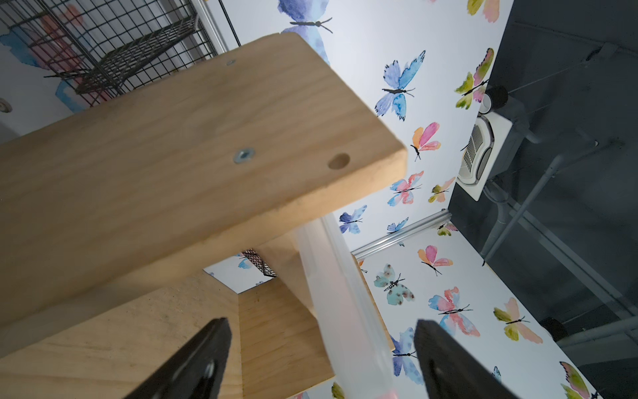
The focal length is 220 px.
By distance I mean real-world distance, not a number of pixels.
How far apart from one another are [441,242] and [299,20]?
83.5 centimetres

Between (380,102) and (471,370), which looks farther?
(380,102)

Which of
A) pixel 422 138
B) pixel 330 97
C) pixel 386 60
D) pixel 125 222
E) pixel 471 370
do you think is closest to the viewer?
pixel 471 370

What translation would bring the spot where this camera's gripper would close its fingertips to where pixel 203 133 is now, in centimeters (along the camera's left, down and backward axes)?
(6.2, -8.5, -2.2)

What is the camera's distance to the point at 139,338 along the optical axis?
24.5cm

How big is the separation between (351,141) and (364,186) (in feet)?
0.059

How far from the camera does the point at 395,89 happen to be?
493 mm

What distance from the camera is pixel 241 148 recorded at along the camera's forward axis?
0.101m

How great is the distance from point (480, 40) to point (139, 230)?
645 mm

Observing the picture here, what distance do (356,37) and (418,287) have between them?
0.750 m

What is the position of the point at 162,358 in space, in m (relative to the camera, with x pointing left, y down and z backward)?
(0.188, 0.171, -0.262)

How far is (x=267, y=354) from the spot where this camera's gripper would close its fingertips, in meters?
0.381

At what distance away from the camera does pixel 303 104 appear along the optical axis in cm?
11.1

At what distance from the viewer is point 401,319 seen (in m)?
0.761

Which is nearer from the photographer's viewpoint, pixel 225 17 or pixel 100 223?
pixel 100 223

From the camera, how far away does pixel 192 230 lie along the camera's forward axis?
0.250 ft

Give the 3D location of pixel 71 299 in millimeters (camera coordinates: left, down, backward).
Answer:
(80, 29, -71)

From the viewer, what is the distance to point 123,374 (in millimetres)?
215

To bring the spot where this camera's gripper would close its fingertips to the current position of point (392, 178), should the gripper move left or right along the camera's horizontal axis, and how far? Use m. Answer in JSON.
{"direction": "right", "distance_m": 0.025}

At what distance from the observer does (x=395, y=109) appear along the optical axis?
0.529 meters

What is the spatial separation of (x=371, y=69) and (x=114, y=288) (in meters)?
0.494

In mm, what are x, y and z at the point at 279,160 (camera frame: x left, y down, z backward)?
(17, -16, -89)

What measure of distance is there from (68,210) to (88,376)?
0.591 feet

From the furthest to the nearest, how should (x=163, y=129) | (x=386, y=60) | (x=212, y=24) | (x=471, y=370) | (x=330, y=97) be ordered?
(x=386, y=60) > (x=212, y=24) > (x=163, y=129) > (x=330, y=97) > (x=471, y=370)

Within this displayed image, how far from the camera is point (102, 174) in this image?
116mm

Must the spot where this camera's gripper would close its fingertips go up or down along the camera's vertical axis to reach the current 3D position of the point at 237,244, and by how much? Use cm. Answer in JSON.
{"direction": "up", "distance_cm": 3.7}

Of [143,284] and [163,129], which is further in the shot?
[163,129]
